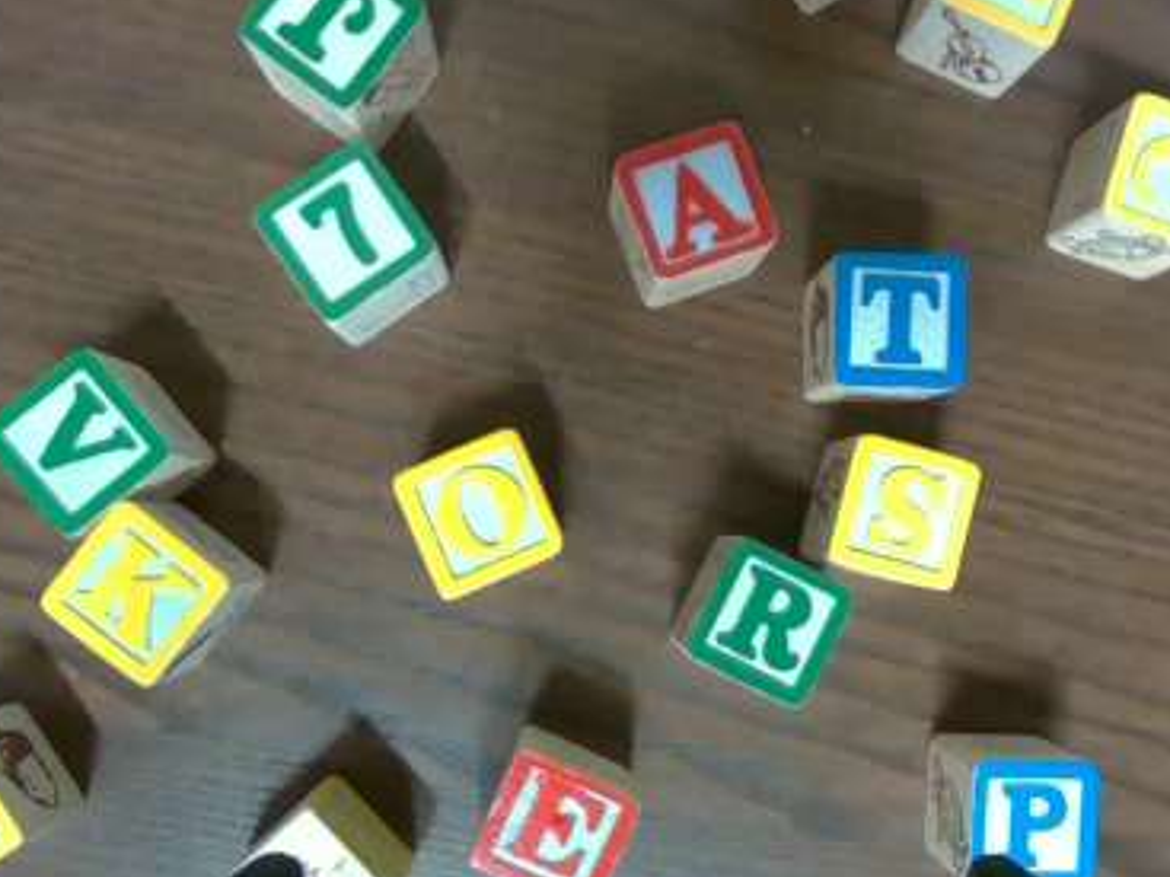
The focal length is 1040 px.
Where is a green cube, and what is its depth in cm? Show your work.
Location: (760, 617)
Opposite edges: (733, 676), (792, 559)
Span in the image = √((792 - 733)² + (676 - 559)²) = 131 px
True span ≈ 2.9 cm
Depth = focal length · true span / span in the image = 1040 · 2.9 / 131 = 23.0 cm
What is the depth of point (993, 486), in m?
0.264
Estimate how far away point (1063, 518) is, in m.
0.266
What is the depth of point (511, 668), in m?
0.258
